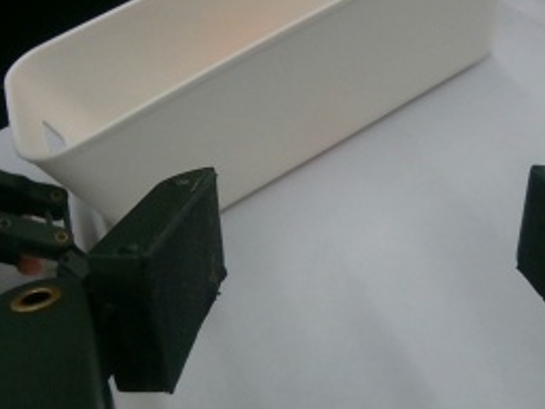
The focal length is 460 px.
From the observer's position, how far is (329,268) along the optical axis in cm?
24.9

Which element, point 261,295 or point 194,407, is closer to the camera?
point 194,407

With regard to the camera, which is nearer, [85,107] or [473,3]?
[473,3]

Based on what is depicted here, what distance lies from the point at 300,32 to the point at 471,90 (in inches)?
5.33

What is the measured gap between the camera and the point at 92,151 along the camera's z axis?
0.731 ft

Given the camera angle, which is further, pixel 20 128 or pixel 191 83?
pixel 20 128

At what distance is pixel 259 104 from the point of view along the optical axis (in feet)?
0.801

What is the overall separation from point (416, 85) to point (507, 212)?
10.1cm

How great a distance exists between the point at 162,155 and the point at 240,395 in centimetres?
12.4

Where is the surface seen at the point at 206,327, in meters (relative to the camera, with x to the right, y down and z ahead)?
(-0.034, 0.066, 0.253)

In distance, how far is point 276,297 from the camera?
0.249 metres

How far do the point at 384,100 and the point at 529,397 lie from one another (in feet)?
0.596

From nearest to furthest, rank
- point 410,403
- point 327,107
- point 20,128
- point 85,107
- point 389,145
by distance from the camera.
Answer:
point 410,403 → point 20,128 → point 327,107 → point 389,145 → point 85,107

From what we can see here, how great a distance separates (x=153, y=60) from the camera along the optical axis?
1.003ft

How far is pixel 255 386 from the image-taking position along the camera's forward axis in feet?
0.737

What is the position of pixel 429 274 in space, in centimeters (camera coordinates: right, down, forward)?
(8.0, 3.6, 22.7)

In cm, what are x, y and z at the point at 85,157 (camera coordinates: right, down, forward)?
(-8.4, -2.1, 22.4)

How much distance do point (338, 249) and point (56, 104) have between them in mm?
188

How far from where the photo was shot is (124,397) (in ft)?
0.803

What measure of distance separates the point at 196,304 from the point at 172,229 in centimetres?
1.8

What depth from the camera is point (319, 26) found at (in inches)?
8.86

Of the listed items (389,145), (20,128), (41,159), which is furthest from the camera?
(389,145)

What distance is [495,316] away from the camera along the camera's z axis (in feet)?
0.668
